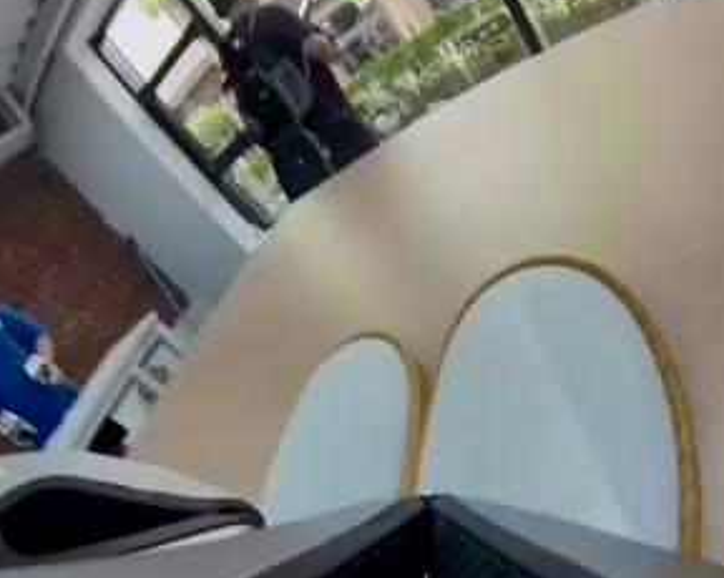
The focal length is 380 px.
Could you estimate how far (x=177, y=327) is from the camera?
3.406 meters

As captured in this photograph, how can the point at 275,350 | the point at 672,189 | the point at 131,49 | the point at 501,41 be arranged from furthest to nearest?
the point at 131,49, the point at 501,41, the point at 275,350, the point at 672,189

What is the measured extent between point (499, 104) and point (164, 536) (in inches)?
20.51

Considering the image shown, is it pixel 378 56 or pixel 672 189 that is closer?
pixel 672 189

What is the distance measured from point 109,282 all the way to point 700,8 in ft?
12.390

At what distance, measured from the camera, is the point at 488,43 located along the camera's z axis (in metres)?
1.880

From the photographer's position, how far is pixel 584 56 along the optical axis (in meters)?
0.384

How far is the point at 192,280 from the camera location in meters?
3.384

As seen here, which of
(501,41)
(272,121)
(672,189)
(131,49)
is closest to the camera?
(672,189)

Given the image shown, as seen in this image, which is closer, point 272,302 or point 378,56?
point 272,302

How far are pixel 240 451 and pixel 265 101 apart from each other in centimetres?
139.7

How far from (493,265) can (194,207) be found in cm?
298.8

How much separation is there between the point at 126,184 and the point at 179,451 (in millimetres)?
3172

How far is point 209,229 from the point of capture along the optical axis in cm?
292.2

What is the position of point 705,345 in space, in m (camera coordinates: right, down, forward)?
(0.117, 0.019, 0.096)

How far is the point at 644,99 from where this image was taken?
227mm

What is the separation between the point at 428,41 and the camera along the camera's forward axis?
198.1cm

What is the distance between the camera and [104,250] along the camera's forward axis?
3.089m

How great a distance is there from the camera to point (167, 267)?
3.355 m

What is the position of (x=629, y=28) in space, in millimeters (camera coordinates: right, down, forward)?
(334, -355, 367)

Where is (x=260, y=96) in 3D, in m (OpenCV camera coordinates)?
(-0.396, -0.716, 1.359)

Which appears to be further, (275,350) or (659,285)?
(275,350)

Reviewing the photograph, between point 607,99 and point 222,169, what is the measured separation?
2984 millimetres
